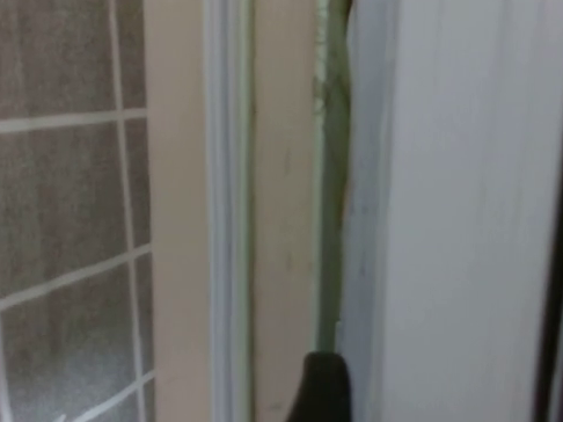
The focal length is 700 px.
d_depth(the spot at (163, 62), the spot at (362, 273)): 31 mm
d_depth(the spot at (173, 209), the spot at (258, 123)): 39 mm
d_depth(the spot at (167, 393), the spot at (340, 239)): 46 mm
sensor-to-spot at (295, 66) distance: 158 mm
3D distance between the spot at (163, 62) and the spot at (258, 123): 49 mm
